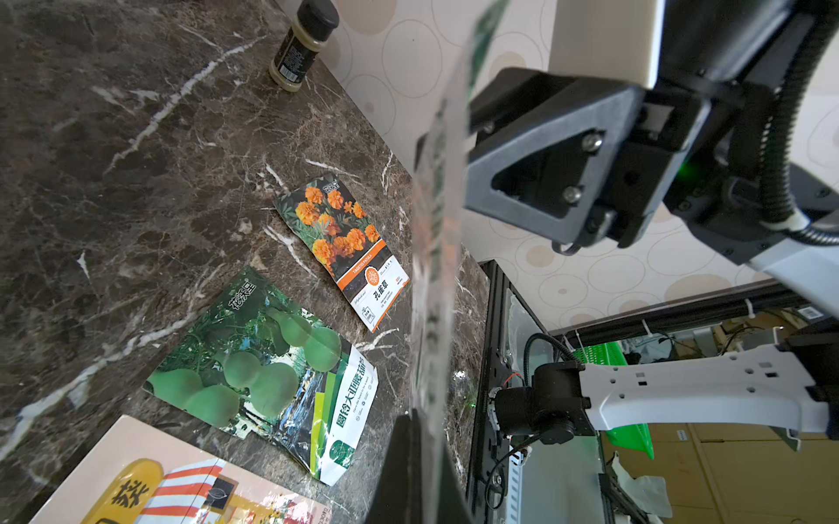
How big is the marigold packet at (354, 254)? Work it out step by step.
Real size ~ 17.4 cm
Endpoints: (302, 186), (392, 303)
Apparent size = sqrt((392 - 302)**2 + (303 - 186)**2) = 148 px
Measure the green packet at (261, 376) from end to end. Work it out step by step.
Real size ~ 17.3 cm
Endpoints: (193, 325), (355, 447)
Apparent size = sqrt((355 - 193)**2 + (447 - 325)**2) = 203 px
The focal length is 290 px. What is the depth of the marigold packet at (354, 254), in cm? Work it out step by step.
Depth = focal length * real size / apparent size = 290 * 17.4 / 148 = 34.1 cm
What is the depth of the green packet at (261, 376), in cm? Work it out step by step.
Depth = focal length * real size / apparent size = 290 * 17.3 / 203 = 24.7 cm
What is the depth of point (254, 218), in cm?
29.2
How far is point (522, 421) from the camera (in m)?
0.425
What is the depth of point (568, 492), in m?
0.574
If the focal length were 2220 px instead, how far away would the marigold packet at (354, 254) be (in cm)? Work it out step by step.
Depth = focal length * real size / apparent size = 2220 * 17.4 / 148 = 261.0 cm
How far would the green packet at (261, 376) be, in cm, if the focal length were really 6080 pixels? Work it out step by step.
Depth = focal length * real size / apparent size = 6080 * 17.3 / 203 = 518.1 cm
